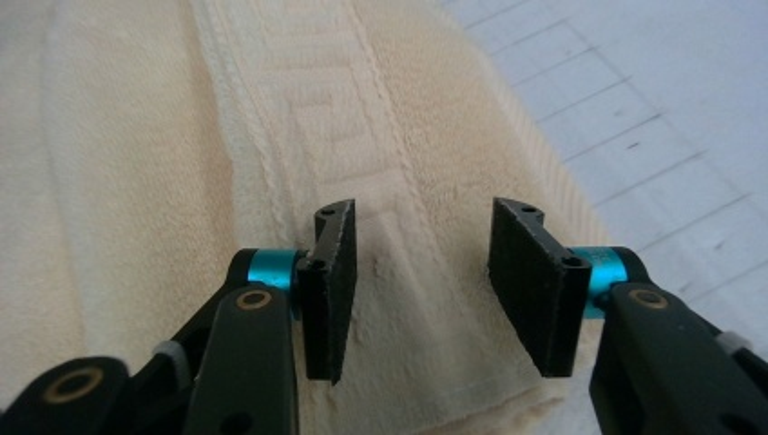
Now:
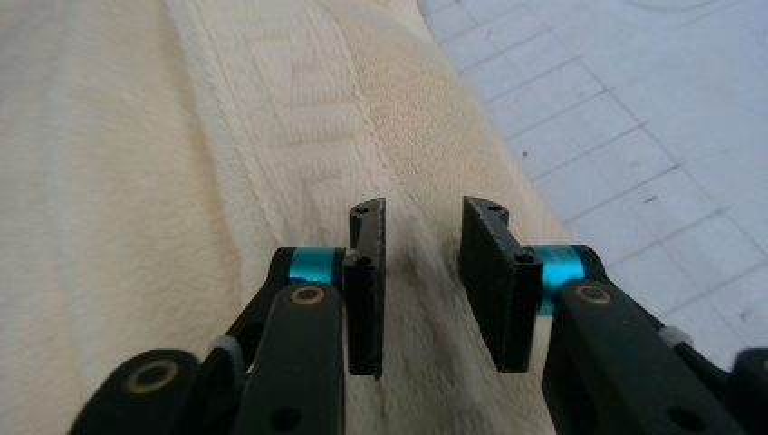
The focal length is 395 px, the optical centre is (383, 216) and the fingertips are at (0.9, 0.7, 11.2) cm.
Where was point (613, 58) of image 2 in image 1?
[598, 21]
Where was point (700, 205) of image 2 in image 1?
[679, 150]
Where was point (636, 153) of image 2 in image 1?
[620, 104]
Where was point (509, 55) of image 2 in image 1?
[501, 17]
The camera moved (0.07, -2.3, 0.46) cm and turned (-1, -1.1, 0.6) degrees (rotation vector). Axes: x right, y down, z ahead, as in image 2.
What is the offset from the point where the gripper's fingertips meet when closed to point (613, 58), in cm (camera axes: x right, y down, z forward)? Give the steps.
In image 1: (598, 21)
Lens distortion: small
Corrected for the turn = (598, 21) rotated by (1, 1.1, -0.6) degrees = (608, 8)
Parallax in y = 8 - 58 = -50 px
Pixels from centre = 8 - 216 = -208 px
Depth = (focal length * move down - pixels from centre * move ahead) / parallax = (395 * (-2.3) - (-208) * 0.46) / (-50) = (-908.5 - (-95.68)) / (-50) = -812.82 / (-50) = 16.3 cm
Right of the camera = (x - centre x) * depth / focal length = (613 - 383) * 16.3 / 395 = 9.5 cm
Down from the camera = (y - centre y) * depth / focal length = (58 - 216) * 16.3 / 395 = -6.5 cm
From the fingertips = (right, down, depth) - fingertips = (9.5, -6.5, 16.3) - (0.9, 0.7, 11.2) = (8.6, -7.2, 5.1) cm
Would the fingertips close on that exact spot? no
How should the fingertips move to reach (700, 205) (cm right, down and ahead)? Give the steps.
In image 1: (679, 150)
Lens distortion: small
Corrected for the turn = (679, 150) rotated by (1, 1.1, -0.6) degrees = (691, 139)
Parallax in y = 139 - 205 = -66 px
Pixels from centre = 139 - 216 = -77 px
Depth = (focal length * move down - pixels from centre * move ahead) / parallax = (395 * (-2.3) - (-77) * 0.46) / (-66) = (-908.5 - (-35.42)) / (-66) = -873.08 / (-66) = 13.2 cm
Right of the camera = (x - centre x) * depth / focal length = (700 - 383) * 13.2 / 395 = 10.6 cm
Down from the camera = (y - centre y) * depth / focal length = (205 - 216) * 13.2 / 395 = -0.4 cm
From the fingertips = (right, down, depth) - fingertips = (10.6, -0.4, 13.2) - (0.9, 0.7, 11.2) = (9.7, -1.1, 2.0) cm
Would the fingertips close on that exact spot? no
